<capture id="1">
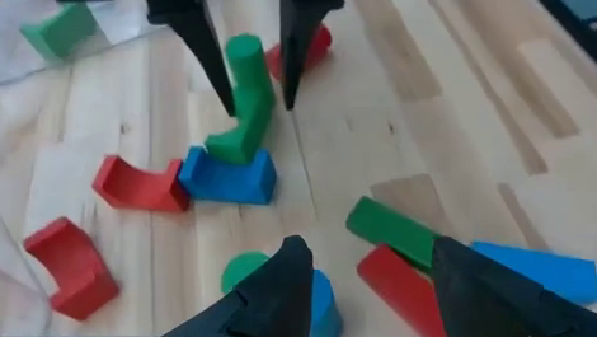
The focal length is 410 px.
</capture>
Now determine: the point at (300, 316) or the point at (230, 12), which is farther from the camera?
The point at (230, 12) is farther.
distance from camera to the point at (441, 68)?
I'd say 36.8 centimeters.
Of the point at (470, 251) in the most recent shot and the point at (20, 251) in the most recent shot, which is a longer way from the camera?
Looks like the point at (20, 251) in the most recent shot.
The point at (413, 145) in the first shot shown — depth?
That's 32.2 centimeters.
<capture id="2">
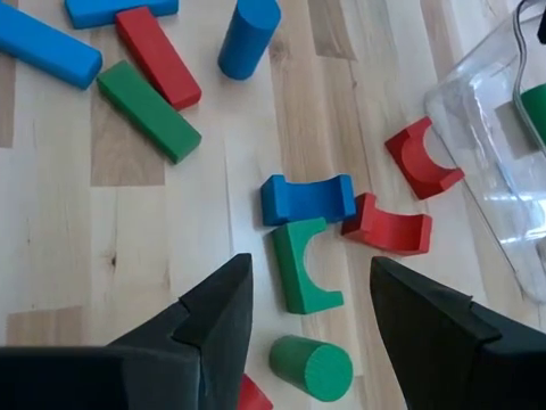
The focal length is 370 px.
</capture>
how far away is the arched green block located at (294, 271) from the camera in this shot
About 24.2 centimeters.
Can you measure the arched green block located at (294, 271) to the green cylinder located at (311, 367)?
Straight line: 6.4 centimeters.
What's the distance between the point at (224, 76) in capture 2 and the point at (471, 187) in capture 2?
24.5 centimeters
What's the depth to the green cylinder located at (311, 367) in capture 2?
Looks like 19.4 centimeters.
